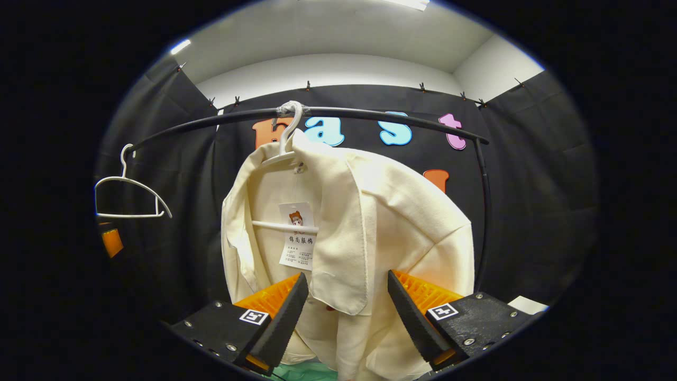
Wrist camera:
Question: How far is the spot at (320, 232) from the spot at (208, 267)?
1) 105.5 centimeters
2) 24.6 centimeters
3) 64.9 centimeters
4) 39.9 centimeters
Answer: 1

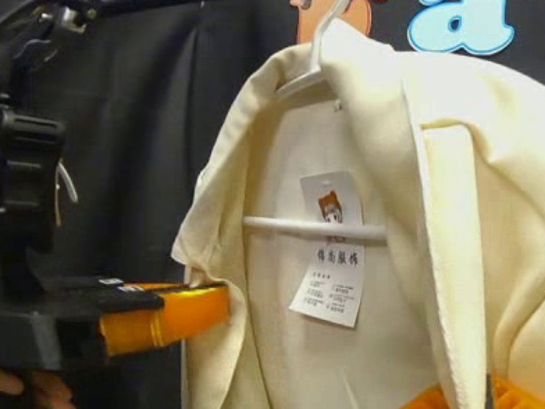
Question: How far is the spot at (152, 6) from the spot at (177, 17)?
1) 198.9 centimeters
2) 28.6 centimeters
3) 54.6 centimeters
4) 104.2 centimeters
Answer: 4

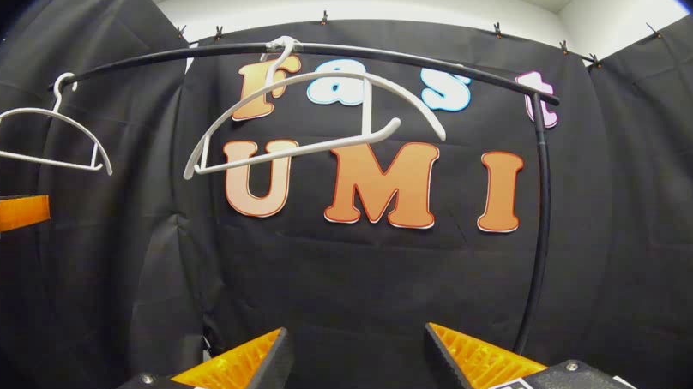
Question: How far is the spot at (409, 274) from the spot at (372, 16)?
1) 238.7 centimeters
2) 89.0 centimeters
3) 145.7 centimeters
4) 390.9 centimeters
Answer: 3

